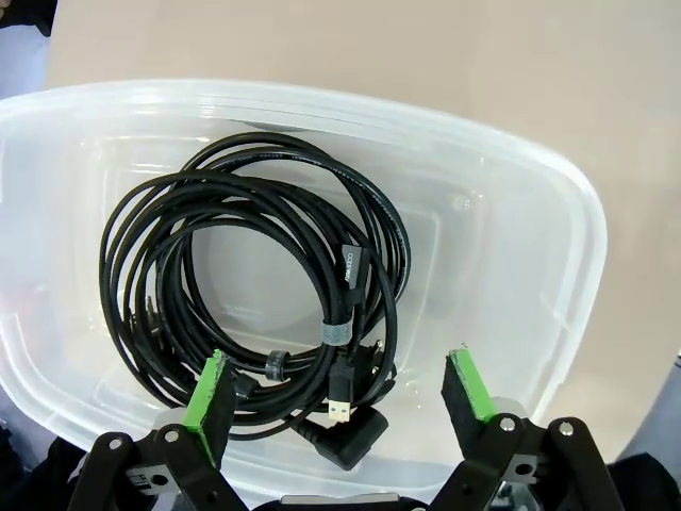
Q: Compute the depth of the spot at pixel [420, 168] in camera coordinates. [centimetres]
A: 22.4 centimetres.
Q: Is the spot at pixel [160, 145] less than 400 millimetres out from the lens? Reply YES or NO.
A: YES.
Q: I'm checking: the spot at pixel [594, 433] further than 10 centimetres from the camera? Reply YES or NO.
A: YES.
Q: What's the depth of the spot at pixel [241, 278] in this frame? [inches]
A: 10.2 inches.
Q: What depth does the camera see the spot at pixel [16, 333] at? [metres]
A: 0.199 metres.
